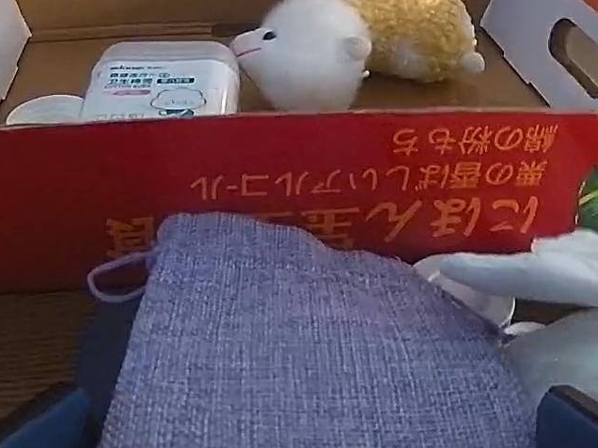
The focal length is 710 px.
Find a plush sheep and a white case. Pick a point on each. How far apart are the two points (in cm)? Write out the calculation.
Plush sheep: pixel (368, 36), depth ≈ 34.5 cm
White case: pixel (161, 83), depth ≈ 27.4 cm
Offset in the image plane ≈ 9.6 cm
Depth offset = 34.5 - 27.4 = 7.1 cm
Straight-line distance = sqrt(offset in the image plane^2 + depth offset^2) = sqrt(9.6^2 + 7.1^2) = 11.9 cm
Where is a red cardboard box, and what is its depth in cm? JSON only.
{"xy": [283, 177], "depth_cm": 22.2}
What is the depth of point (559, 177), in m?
0.244
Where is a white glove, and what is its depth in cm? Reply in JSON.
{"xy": [584, 275], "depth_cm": 17.2}
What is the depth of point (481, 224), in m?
0.252
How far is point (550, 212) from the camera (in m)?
0.255
